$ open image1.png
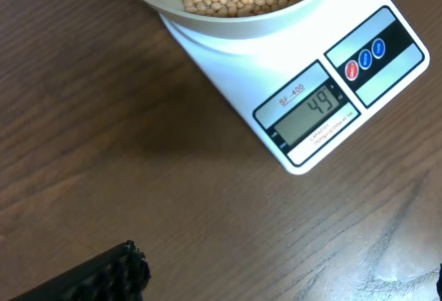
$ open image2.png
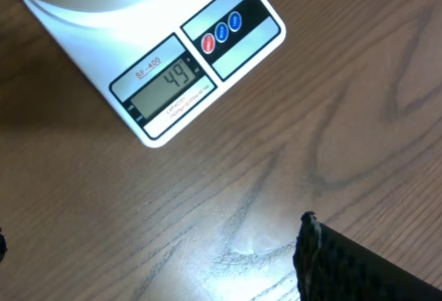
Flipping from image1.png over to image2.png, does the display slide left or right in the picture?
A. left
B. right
A.

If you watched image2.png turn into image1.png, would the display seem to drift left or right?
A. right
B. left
A.

